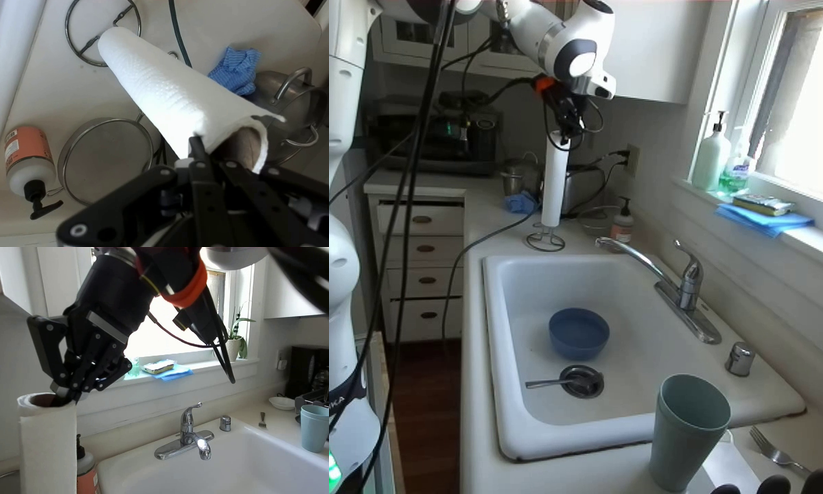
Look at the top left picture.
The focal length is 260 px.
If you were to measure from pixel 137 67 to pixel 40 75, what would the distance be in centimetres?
25.5

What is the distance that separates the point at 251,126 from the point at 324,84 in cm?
90.6

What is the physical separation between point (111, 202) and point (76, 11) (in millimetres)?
371

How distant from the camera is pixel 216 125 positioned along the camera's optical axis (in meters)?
0.152

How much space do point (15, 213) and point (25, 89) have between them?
9.10 inches

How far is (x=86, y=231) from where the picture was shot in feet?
0.272

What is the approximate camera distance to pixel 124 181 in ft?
1.990

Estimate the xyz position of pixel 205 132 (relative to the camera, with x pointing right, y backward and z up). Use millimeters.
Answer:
(24, -154, -5)

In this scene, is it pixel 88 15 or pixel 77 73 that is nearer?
pixel 88 15

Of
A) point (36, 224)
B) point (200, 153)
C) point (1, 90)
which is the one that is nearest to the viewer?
point (200, 153)

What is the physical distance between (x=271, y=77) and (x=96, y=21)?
437 mm

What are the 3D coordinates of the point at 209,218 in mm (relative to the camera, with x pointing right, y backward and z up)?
(15, -83, -31)

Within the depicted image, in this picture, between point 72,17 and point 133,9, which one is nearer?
point 72,17

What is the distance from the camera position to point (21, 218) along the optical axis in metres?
0.459

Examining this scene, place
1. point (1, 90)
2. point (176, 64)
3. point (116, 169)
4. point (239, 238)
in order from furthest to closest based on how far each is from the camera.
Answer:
point (116, 169)
point (1, 90)
point (176, 64)
point (239, 238)

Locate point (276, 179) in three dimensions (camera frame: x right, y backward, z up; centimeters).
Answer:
(5.0, -11.7, -2.5)

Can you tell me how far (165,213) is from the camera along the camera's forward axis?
12.3cm

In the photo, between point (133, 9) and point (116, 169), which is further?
point (116, 169)

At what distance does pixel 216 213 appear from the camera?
0.086 m

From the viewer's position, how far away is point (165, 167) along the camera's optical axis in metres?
0.123

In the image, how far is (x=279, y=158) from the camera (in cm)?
66.7

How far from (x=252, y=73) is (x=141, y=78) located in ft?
1.424

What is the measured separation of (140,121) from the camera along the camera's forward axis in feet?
1.831
